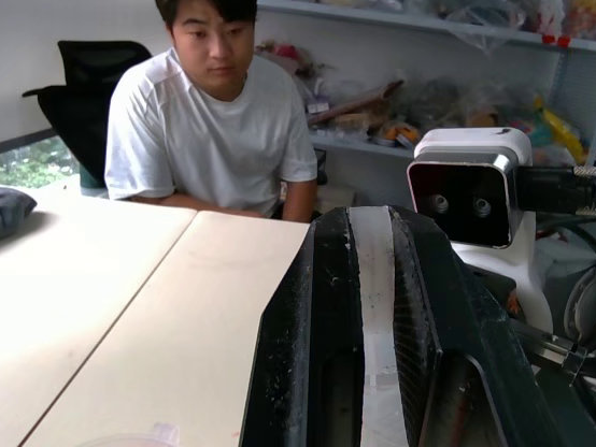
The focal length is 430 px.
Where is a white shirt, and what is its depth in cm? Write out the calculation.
Position in the image: (224, 154)
Endpoints: (108, 123), (309, 140)
Size in pixels = √((309 − 108)² + (140 − 123)²) = 202 px
True size ≈ 46.0 cm
Distance from the camera = focal length × true size / size in pixels = 430 × 46.0 / 202 = 97.9 cm
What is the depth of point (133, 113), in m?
0.873
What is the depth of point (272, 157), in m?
1.047
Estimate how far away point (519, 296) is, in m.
0.171
